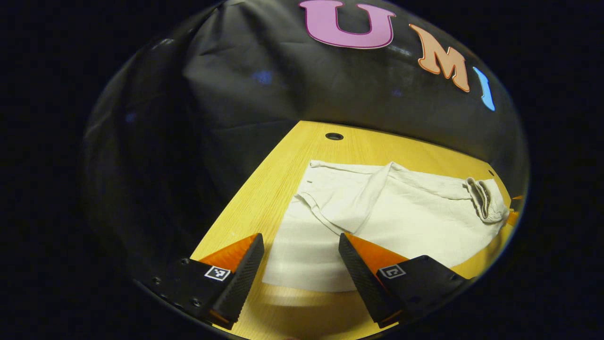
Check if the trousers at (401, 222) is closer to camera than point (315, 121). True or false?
true

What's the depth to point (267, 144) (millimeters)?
546 millimetres

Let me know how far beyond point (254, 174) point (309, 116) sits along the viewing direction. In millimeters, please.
227 millimetres

